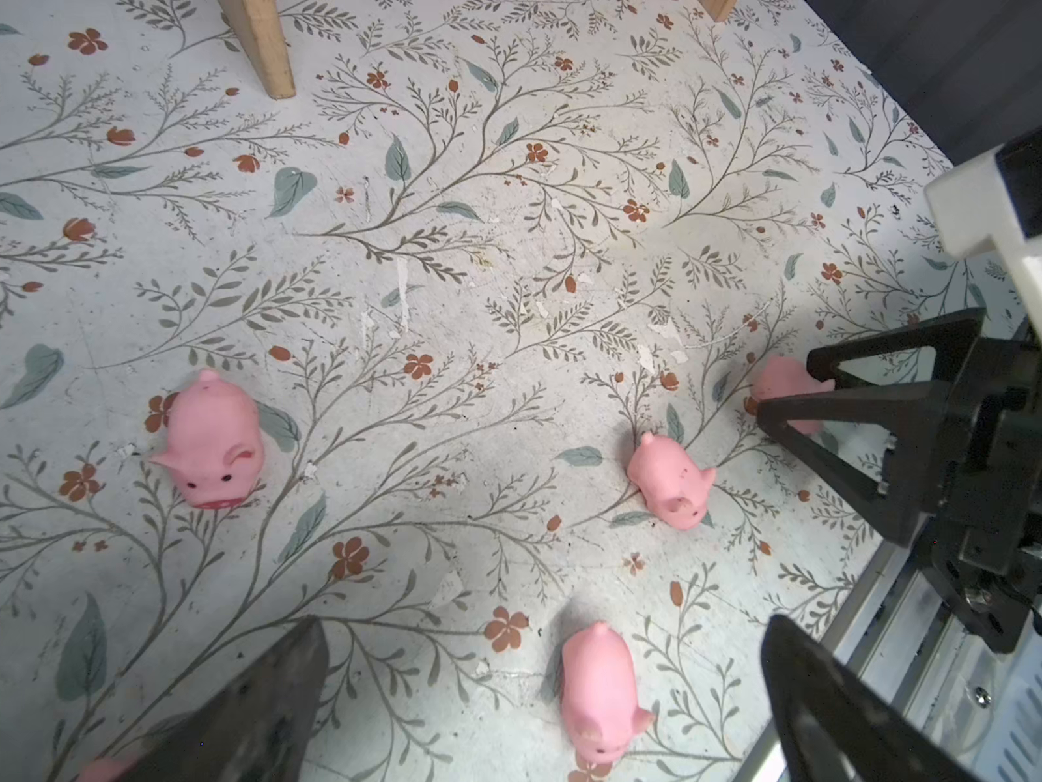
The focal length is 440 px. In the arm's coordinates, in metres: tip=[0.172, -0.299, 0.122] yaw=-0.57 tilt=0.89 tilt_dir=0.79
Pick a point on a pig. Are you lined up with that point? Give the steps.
Pig: pixel (215, 451)
Where the gripper would land if it went straight down: (474, 616)
Offset right in the picture ≈ -0.104 m
Offset up in the picture ≈ 0.055 m
Picture right, in the arm's axes = (cos(yaw), sin(yaw)) = (cos(-0.57), sin(-0.57)) = (0.842, -0.540)
Picture up, in the arm's axes = (-sin(yaw), cos(yaw)) = (0.540, 0.842)
Move = offset right × picture right + offset up × picture up = -0.104 × (0.842, -0.540) + 0.055 × (0.540, 0.842) = (-0.058, 0.102) m
New position = tip + move = (0.172, -0.299) + (-0.058, 0.102) = (0.114, -0.197) m
Distance to move = √((-0.058)² + 0.102²) = 0.117 m
Lined up (within 0.02 m)? 0.117 ≥ 0.02, so no
